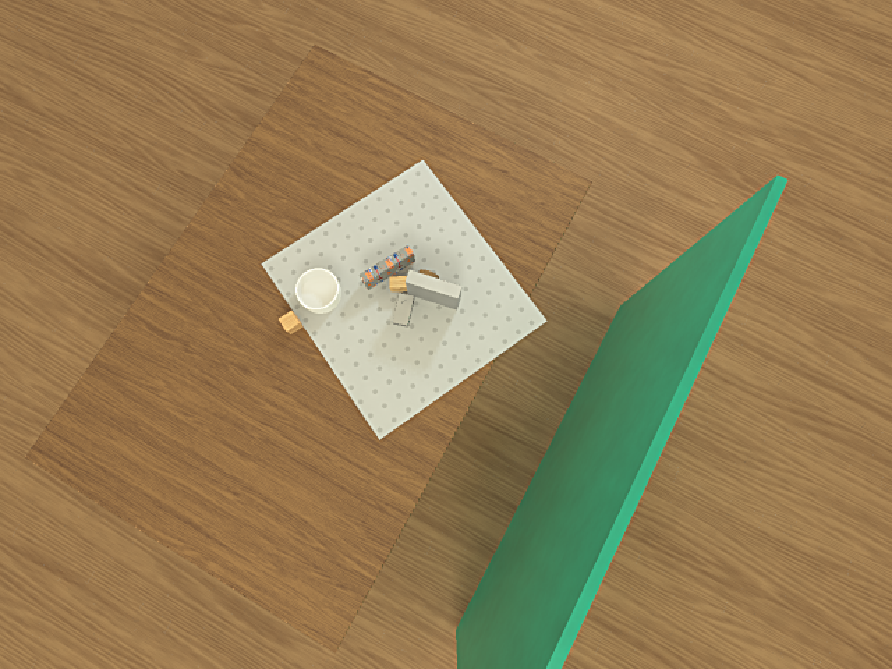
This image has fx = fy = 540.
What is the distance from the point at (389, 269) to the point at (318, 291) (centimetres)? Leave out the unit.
16.9
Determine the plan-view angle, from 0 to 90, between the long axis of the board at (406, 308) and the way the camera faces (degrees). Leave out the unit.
12
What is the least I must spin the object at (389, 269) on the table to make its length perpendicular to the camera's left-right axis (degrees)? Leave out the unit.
58
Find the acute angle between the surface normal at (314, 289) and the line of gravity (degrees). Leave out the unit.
0
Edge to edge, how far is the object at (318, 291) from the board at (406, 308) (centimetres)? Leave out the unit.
12.5
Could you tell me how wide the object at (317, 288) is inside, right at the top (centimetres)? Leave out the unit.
8.6
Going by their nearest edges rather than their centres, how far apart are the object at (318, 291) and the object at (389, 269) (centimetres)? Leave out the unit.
4.9
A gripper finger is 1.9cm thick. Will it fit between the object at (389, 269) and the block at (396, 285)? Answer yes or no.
No
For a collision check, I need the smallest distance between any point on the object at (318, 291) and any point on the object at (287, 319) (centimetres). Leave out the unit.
2.5
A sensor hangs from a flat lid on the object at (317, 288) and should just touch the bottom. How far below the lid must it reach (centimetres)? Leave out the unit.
3.4
